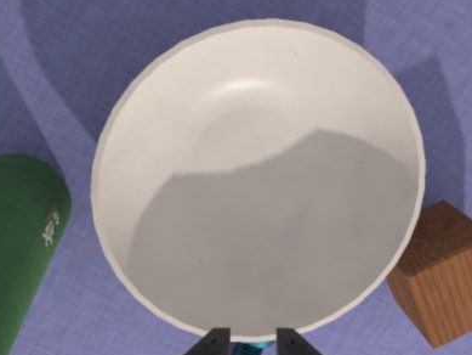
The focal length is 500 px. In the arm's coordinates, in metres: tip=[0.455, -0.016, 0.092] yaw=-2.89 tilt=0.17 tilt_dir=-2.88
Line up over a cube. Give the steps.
Cube: at (449, 276)
Where the gripper would land: (203, 158)
Error right in the image ~ 0.117 m
Error up in the image ~ -0.054 m
Image right, in the arm's axes = (cos(yaw), sin(yaw)) = (cos(-2.89), sin(-2.89)) = (-0.969, -0.249)
Image up, in the arm's axes = (-sin(yaw), cos(yaw)) = (0.249, -0.969)
Move = error right * image right + error up * image up = 0.117 * (-0.969, -0.249) + (-0.054) * (0.249, -0.969) = (-0.127, 0.023) m
Target = tip + move = (0.455, -0.016) + (-0.127, 0.023) = (0.328, 0.007) m
Distance to move = sqrt((-0.127)**2 + 0.023**2) = 0.129 m
Lined up to begin with (within 0.02 m)? 0.129 >= 0.02, so no
